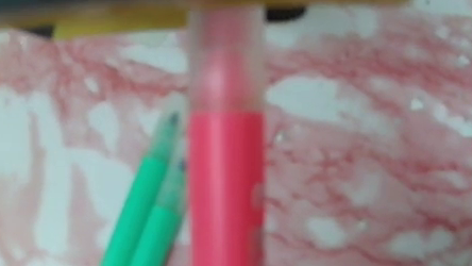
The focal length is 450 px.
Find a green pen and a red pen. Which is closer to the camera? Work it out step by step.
Green pen: at (171, 125), depth ≈ 23.2 cm
Red pen: at (226, 36), depth ≈ 8.1 cm
Depths: 8.1 < 23.2
Closer: red pen
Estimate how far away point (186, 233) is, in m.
0.21
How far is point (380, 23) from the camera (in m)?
0.22
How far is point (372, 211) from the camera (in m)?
0.19
